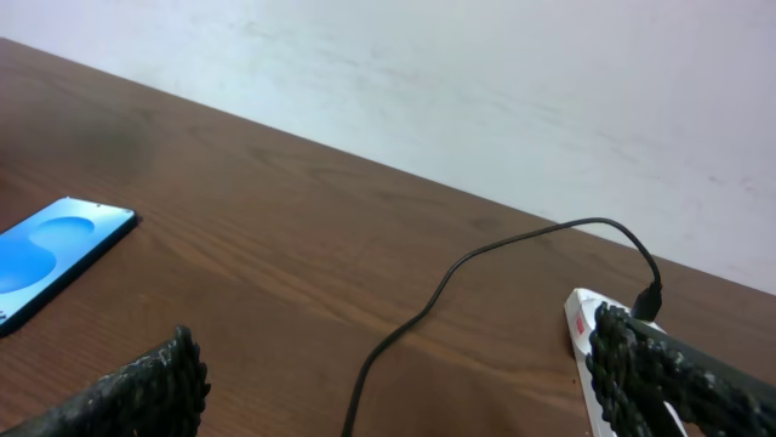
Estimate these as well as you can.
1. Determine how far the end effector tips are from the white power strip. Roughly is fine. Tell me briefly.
Something like 30 centimeters.
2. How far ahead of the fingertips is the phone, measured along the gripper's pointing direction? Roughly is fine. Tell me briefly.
21 centimeters or so.
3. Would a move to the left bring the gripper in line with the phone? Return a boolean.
true
